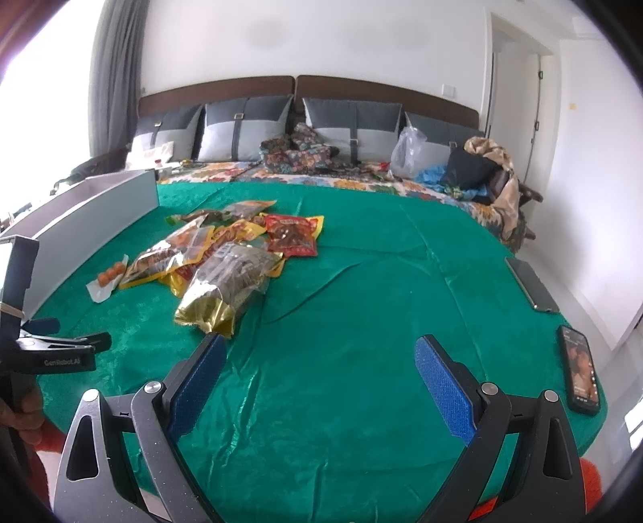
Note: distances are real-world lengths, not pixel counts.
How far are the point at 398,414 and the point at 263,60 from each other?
1.80 m

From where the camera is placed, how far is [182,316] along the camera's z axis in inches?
8.32

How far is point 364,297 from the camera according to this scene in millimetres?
287

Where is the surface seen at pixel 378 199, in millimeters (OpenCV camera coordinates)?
(156, -174, 615)

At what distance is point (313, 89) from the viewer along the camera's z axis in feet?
3.99

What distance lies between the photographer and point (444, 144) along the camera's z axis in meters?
1.16

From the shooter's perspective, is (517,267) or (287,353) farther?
(517,267)

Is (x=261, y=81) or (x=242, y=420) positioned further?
(x=261, y=81)

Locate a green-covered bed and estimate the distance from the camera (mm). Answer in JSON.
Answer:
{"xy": [362, 306], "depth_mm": 275}

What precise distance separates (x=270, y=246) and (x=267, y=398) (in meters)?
0.23

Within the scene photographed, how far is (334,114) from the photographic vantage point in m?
1.19

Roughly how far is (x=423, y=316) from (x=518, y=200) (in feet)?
3.84

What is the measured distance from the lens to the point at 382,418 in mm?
165

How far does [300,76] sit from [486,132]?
51.94 inches

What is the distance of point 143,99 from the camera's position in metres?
1.21

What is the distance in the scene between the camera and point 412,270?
345 mm

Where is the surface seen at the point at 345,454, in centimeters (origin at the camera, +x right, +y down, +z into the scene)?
(1.9, 13.4, 13.9)

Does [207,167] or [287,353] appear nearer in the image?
[287,353]
